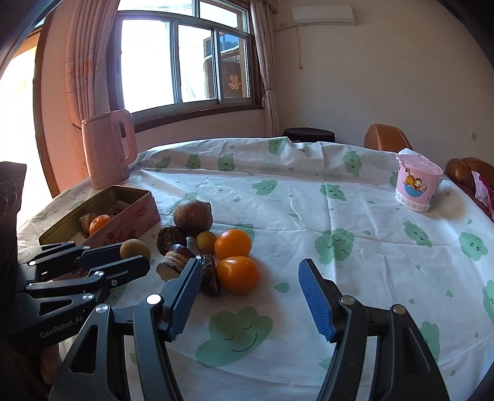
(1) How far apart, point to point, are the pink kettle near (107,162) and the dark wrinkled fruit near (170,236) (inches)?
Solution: Just about 16.2 inches.
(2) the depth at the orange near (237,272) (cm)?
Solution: Estimated at 15.0 centimeters.
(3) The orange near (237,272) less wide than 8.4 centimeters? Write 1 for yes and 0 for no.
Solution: 1
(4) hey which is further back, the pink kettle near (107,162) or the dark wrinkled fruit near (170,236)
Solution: The pink kettle lies farther out.
